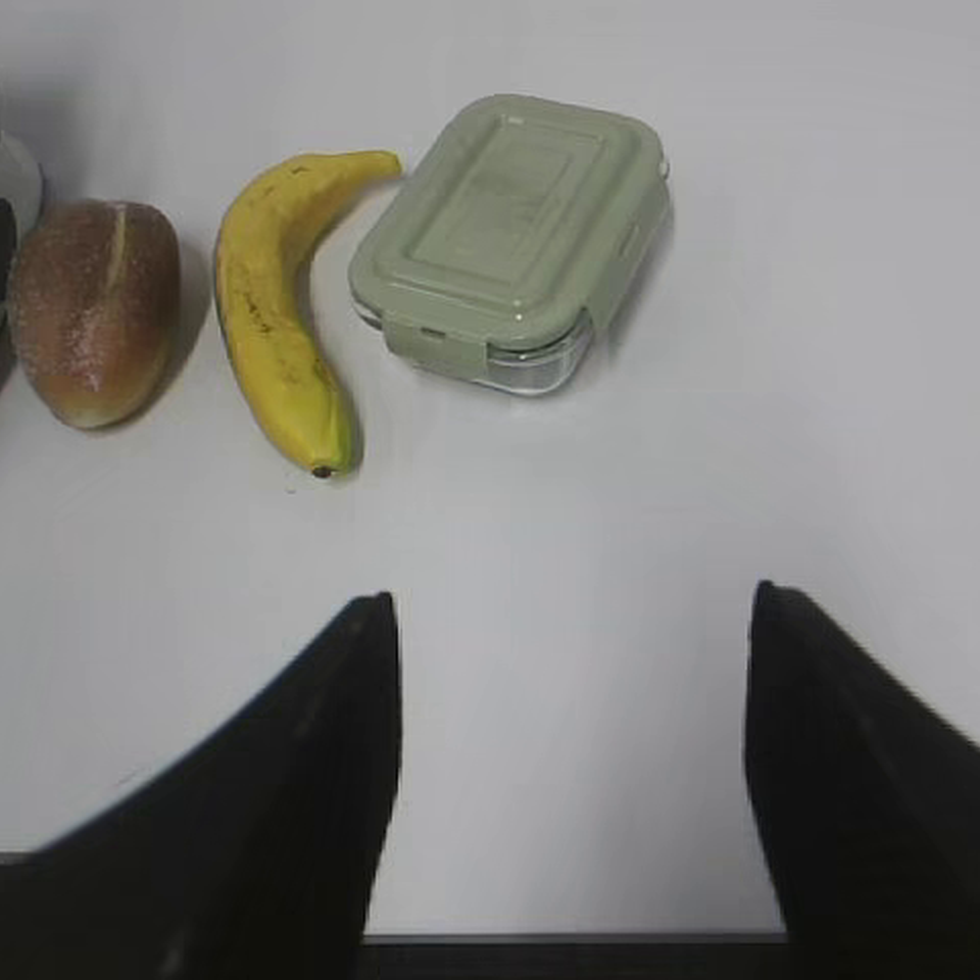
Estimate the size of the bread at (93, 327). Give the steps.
Physical size ≈ 9.8 cm
Endpoints: (93, 201), (93, 427)
Apparent size = 427 − 201 = 226 px
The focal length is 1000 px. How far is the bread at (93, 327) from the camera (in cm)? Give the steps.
Distance from the camera = focal length × physical size / apparent size = 1000 × 9.8 / 226 = 43.4 cm
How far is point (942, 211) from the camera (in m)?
0.478
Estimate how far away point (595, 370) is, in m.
0.438
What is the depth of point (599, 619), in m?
0.369
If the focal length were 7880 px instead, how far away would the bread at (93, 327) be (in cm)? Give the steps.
Distance from the camera = focal length × physical size / apparent size = 7880 × 9.8 / 226 = 341.7 cm
